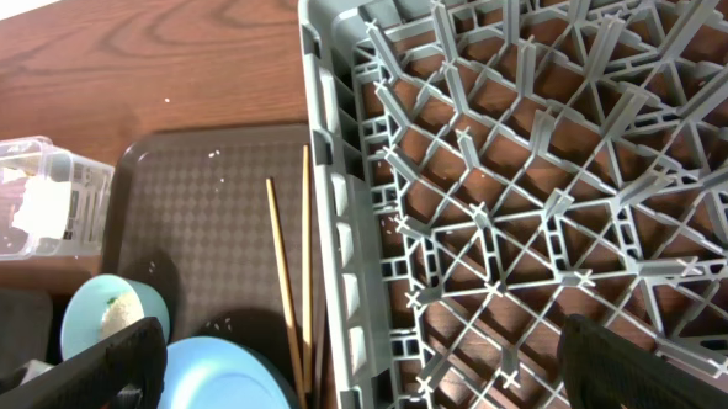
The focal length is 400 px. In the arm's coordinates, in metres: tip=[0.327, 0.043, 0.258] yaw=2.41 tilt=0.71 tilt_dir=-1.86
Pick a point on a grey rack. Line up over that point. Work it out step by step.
Grey rack: pixel (627, 58)
Where the gripper would land: (472, 305)
Gap right in the picture ≈ 0.130 m
Gap up in the picture ≈ 0.193 m
Picture right, in the arm's axes = (cos(yaw), sin(yaw)) = (cos(2.41), sin(2.41)) = (-0.744, 0.668)
Picture up, in the arm's axes = (-sin(yaw), cos(yaw)) = (-0.668, -0.744)
Move = gap right × picture right + gap up × picture up = 0.130 × (-0.744, 0.668) + 0.193 × (-0.668, -0.744) = (-0.226, -0.057) m
Target = tip + move = (0.327, 0.043) + (-0.226, -0.057) = (0.101, -0.014) m
Length of the move = √((-0.226)² + (-0.057)²) = 0.233 m
Lined up to begin with (within 0.02 m)? 0.233 ≥ 0.02, so no
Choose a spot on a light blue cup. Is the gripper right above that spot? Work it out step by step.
Light blue cup: pixel (104, 287)
Where the gripper would land: (472, 305)
Gap right in the picture ≈ -0.387 m
Gap up in the picture ≈ 0.010 m
Picture right, in the arm's axes = (cos(yaw), sin(yaw)) = (cos(2.41), sin(2.41)) = (-0.744, 0.668)
Picture up, in the arm's axes = (-sin(yaw), cos(yaw)) = (-0.668, -0.744)
Move = gap right × picture right + gap up × picture up = -0.387 × (-0.744, 0.668) + 0.010 × (-0.668, -0.744) = (0.281, -0.266) m
Target = tip + move = (0.327, 0.043) + (0.281, -0.266) = (0.608, -0.223) m
Length of the move = √(0.281² + (-0.266)²) = 0.387 m
Lined up (within 0.02 m)? 0.387 ≥ 0.02, so no
